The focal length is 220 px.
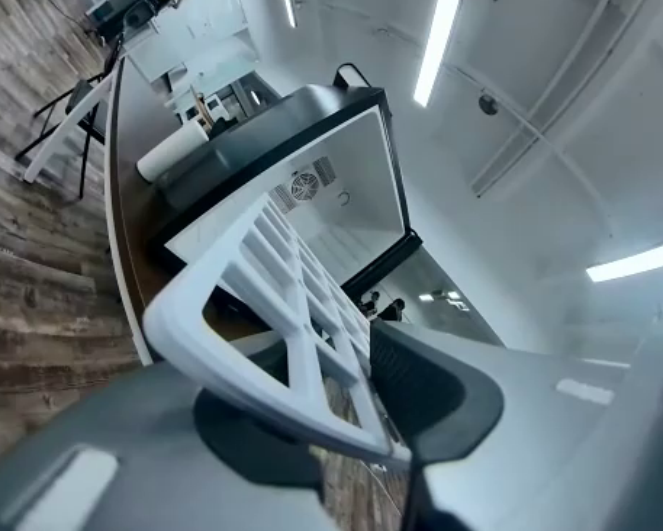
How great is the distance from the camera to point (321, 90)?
0.372 metres

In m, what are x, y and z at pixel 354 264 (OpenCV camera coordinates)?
(0.062, -0.001, 0.588)

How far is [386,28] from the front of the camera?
1558mm

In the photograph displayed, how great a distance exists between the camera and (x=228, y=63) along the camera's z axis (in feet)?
10.516

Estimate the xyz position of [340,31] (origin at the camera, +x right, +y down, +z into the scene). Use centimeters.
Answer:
(7.5, -328.8, 201.3)

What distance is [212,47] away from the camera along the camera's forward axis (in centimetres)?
280.7

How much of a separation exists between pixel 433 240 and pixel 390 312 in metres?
1.454

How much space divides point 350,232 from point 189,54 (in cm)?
518.0

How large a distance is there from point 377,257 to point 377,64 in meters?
3.065

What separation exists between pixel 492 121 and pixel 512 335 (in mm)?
2657

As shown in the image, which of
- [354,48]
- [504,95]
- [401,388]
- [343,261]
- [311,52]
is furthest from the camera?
[311,52]

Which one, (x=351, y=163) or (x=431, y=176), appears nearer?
(x=351, y=163)

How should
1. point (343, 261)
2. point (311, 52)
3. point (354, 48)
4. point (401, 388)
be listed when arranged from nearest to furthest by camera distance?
1. point (401, 388)
2. point (343, 261)
3. point (354, 48)
4. point (311, 52)

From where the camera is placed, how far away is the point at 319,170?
1.799 feet

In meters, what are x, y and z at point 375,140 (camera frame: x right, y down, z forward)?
(0.083, -0.238, 0.367)

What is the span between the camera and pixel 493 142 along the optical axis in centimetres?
182.7

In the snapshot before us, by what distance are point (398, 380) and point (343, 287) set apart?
496 mm

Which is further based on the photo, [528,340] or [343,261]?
[528,340]

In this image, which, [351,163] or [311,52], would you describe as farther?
[311,52]

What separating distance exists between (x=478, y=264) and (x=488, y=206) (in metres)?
0.832

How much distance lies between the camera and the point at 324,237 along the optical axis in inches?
26.63

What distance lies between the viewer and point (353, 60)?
7.630ft

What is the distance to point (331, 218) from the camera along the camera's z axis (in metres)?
0.683
